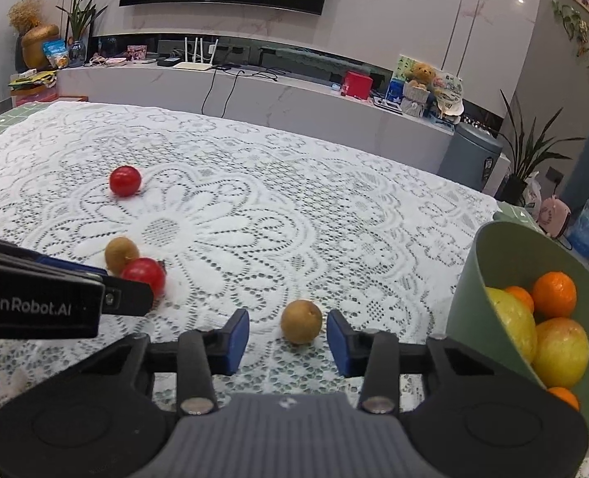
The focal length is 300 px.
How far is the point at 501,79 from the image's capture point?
4.374 ft

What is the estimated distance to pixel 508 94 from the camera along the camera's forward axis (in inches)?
53.96

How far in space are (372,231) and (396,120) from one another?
129.2cm

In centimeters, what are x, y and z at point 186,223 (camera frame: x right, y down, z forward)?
(-9.3, -1.3, 25.5)

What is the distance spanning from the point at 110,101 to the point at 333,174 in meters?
1.757

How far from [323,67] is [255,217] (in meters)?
1.601

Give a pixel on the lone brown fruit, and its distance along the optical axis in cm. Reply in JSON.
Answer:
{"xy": [301, 322], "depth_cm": 17.4}

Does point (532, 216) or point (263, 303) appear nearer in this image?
point (263, 303)

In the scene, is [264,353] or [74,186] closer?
[264,353]

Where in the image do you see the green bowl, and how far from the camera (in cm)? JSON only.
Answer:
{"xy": [471, 296], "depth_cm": 14.6}

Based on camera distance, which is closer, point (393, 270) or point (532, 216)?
point (393, 270)

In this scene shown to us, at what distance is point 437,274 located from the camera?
0.888 feet

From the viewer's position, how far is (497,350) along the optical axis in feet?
0.379

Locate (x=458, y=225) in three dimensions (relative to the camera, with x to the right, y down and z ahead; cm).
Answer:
(21.0, -1.7, 35.8)

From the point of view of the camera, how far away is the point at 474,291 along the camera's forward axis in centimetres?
14.2

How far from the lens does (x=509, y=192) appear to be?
1507mm

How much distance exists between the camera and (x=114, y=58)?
151.0 cm

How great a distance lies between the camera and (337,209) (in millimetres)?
323

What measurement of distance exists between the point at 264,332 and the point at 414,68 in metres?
1.687
